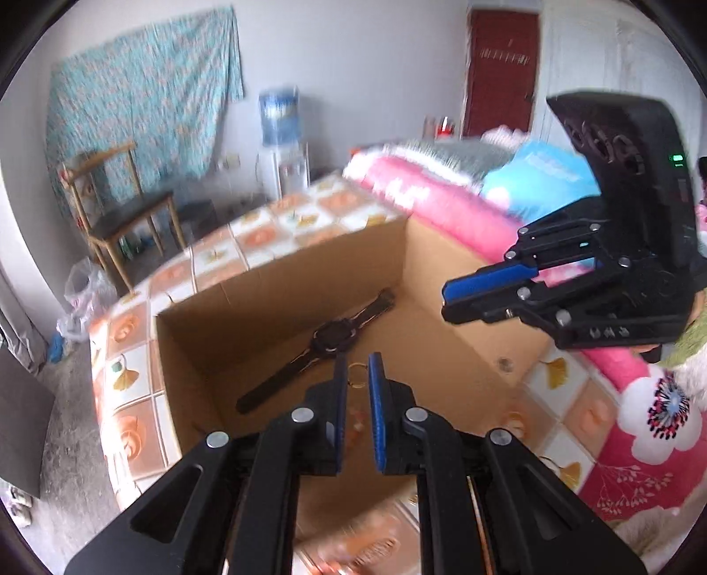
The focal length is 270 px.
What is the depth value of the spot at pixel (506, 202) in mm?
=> 439 mm
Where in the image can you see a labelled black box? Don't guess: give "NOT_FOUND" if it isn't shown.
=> NOT_FOUND
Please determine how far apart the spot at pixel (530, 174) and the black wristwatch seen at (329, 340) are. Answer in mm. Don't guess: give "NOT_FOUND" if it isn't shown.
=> 450 mm
